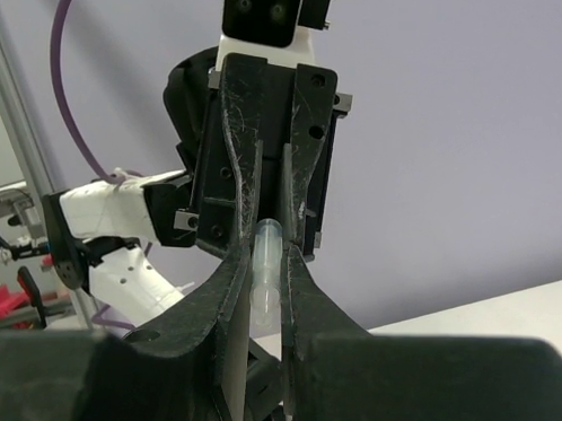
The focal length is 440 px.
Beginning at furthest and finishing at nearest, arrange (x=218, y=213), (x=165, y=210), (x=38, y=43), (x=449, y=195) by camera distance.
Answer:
1. (x=449, y=195)
2. (x=38, y=43)
3. (x=165, y=210)
4. (x=218, y=213)

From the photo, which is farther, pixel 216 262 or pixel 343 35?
pixel 216 262

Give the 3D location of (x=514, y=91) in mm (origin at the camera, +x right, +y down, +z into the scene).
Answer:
(380, -193, 710)

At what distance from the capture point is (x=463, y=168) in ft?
2.417

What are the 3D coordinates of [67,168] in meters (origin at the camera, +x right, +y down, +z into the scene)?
(-0.337, -0.066, 0.695)

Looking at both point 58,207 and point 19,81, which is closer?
point 58,207

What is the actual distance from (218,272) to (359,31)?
644 millimetres

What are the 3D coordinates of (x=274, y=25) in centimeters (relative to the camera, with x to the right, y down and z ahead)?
(-0.3, -10.3, 24.4)

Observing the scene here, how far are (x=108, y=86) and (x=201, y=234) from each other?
21.05 inches

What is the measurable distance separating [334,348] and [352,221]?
0.726m

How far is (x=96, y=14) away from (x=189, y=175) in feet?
1.428

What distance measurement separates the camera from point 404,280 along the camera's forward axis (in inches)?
30.62

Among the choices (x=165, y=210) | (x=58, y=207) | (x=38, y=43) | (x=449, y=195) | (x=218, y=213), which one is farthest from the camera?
(x=449, y=195)

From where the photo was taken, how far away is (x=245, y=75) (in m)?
0.222

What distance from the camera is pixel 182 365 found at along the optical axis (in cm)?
5.2

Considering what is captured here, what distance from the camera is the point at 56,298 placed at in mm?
1302

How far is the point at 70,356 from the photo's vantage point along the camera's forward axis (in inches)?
1.33

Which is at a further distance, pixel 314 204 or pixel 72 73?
pixel 72 73

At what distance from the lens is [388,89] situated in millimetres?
699

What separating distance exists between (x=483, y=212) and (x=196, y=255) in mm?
494

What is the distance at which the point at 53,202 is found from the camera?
0.498m

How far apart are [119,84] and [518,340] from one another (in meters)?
0.714

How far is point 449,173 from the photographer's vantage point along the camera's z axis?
2.419 feet
